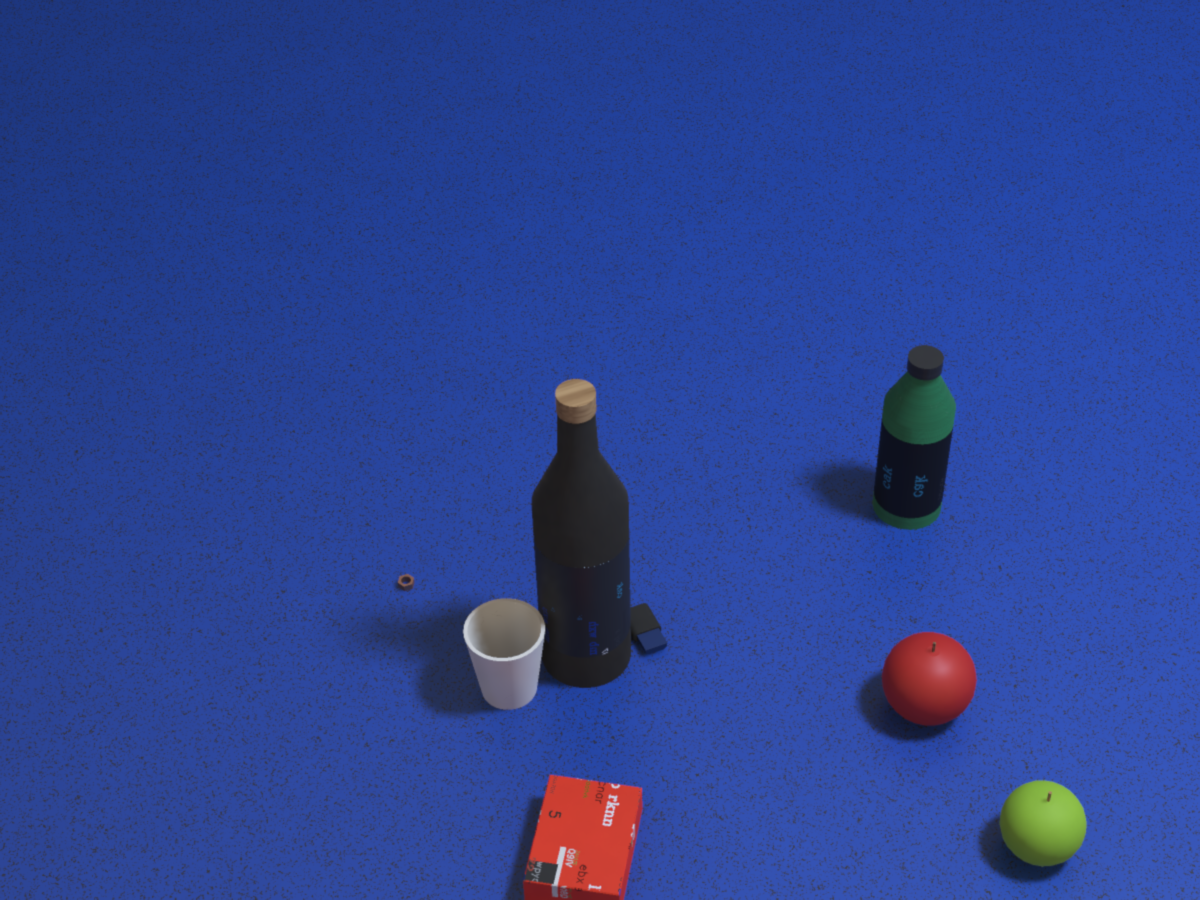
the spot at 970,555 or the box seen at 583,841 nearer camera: the box seen at 583,841
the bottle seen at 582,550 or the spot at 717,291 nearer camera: the bottle seen at 582,550
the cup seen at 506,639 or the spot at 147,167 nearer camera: the cup seen at 506,639
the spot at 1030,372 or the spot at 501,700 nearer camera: the spot at 501,700
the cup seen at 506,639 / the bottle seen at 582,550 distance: 15 cm
